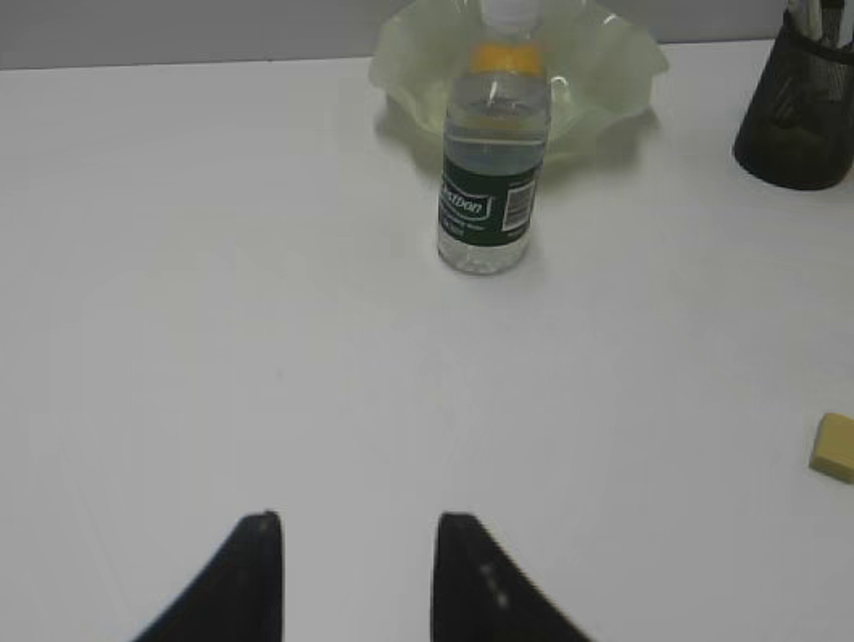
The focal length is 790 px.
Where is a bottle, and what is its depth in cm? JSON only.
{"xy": [493, 154], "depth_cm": 44.0}
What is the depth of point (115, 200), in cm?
56.3
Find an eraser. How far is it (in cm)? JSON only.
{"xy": [832, 449], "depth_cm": 39.9}
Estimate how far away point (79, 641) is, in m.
0.350
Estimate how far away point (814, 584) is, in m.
0.362
